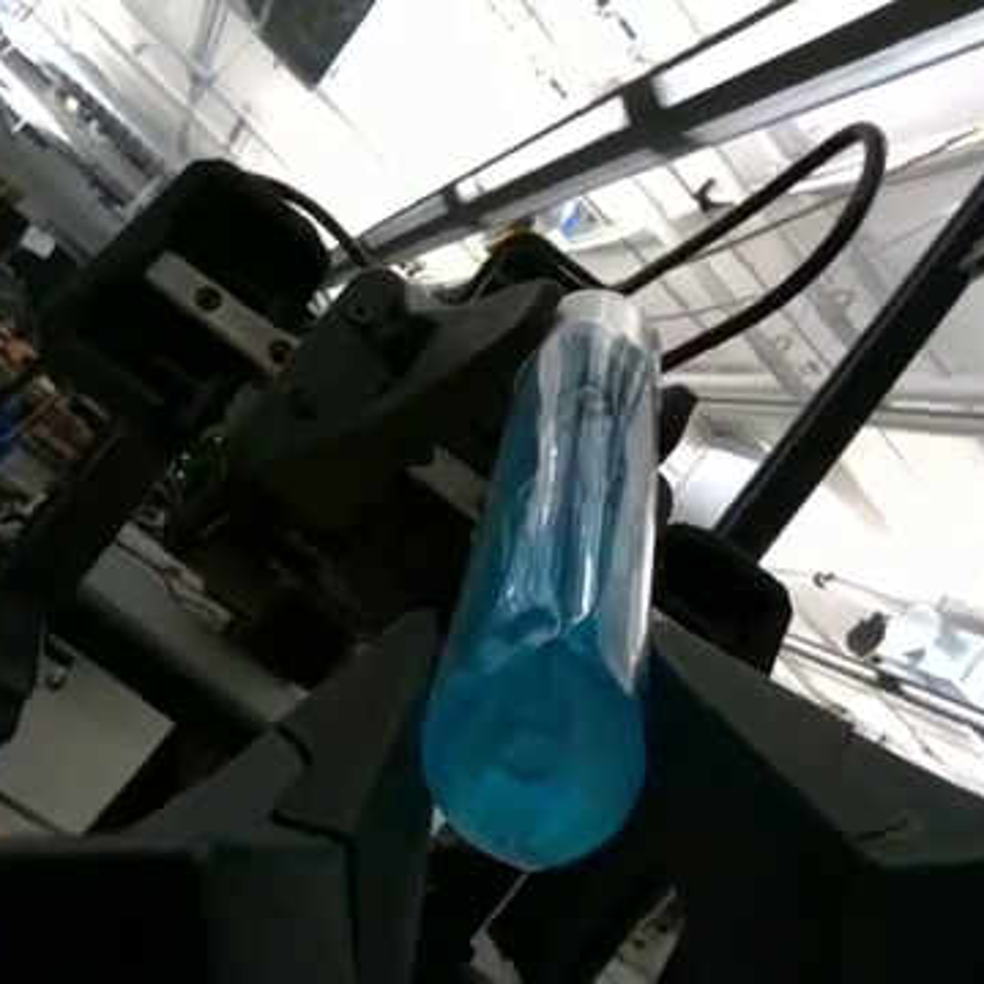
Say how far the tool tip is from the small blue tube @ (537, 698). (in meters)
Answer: 0.023
